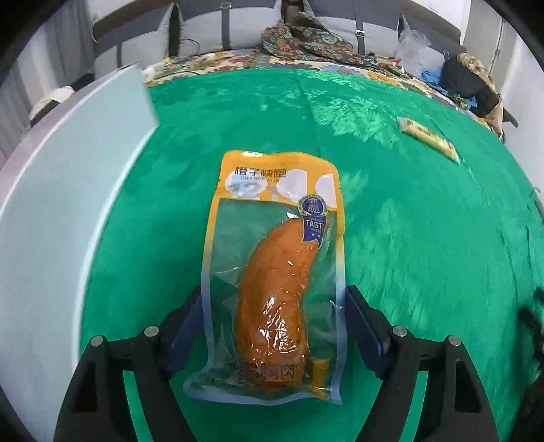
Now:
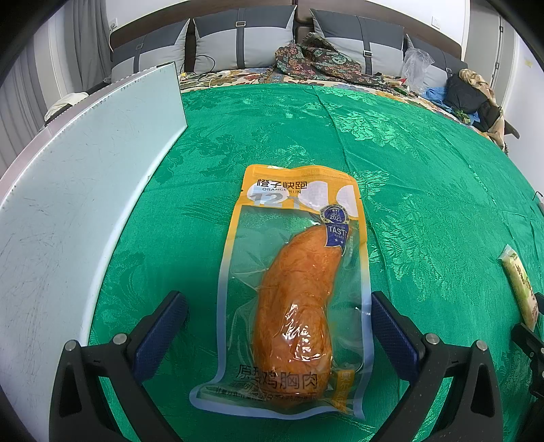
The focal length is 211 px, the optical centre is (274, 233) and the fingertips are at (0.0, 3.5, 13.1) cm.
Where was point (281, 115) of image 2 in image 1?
[256, 107]
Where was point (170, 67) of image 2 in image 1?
[136, 68]
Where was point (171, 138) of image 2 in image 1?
[145, 134]
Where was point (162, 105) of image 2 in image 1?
[131, 106]
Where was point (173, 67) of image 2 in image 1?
[139, 68]
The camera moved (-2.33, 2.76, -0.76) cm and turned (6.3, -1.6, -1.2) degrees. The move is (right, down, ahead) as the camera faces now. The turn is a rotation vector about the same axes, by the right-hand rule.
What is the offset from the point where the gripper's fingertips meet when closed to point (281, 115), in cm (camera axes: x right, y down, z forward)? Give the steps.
Match in image 1: (256, 107)
Lens distortion: too large to triangulate
Depth ≈ 25.7 cm
Right of the camera ≈ 0.9 cm
Down from the camera ≈ -16.3 cm
From the fingertips = (right, down, depth) − fingertips = (0.9, -16.3, 25.7) − (0.0, 3.5, 13.1) = (0.9, -19.8, 12.6) cm
Is that point where the fingertips would close? no
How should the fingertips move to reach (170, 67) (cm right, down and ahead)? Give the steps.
Match in image 1: (136, 68)
Lens distortion: too large to triangulate
Depth ≈ 16.5 cm
Right of the camera ≈ -12.2 cm
Down from the camera ≈ -19.5 cm
From the fingertips = (right, down, depth) − fingertips = (-12.2, -19.5, 16.5) − (0.0, 3.5, 13.1) = (-12.2, -23.0, 3.4) cm
Is that point where the fingertips would close? no
